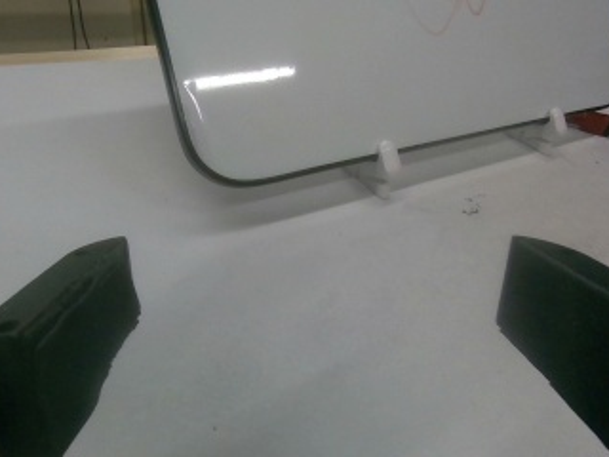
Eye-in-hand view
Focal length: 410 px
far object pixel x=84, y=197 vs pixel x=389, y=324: Pixel x=84, y=197
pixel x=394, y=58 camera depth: 26.5 cm
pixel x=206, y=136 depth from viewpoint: 20.8 cm
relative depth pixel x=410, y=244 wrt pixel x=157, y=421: 9.3 cm
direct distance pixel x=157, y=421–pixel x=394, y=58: 24.1 cm
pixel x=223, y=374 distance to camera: 16.6 cm
